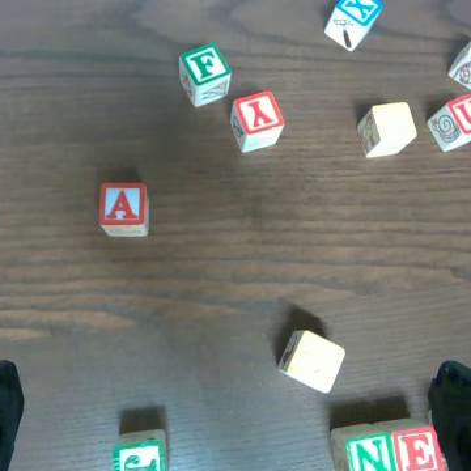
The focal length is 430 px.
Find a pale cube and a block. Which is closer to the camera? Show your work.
Pale cube: at (386, 128), depth: about 31.6 cm
Block: at (314, 355), depth: about 27.3 cm
Comparison: 27.3 < 31.6
Closer to the camera: block
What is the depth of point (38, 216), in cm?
31.0
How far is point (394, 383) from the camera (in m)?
0.30
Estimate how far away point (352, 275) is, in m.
0.32
